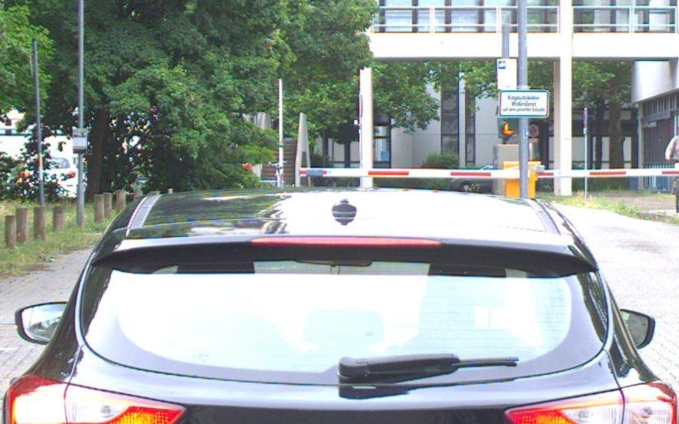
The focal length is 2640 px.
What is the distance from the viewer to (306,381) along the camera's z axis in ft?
20.5

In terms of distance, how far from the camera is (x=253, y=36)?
5319 centimetres

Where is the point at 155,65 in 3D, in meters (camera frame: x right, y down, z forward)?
(-3.56, -2.83, 51.17)

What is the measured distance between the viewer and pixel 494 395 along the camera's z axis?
5868 mm

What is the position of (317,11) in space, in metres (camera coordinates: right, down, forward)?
(-0.45, -4.03, 53.59)

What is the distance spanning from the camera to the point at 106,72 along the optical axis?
5115cm

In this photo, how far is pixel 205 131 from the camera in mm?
50782

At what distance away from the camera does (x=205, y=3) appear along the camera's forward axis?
54.3m

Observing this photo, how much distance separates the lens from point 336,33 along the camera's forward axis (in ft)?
193

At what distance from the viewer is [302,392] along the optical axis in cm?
594

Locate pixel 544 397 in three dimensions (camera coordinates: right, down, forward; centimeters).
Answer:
(45, 41, 582)

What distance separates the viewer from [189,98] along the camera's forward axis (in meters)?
50.1
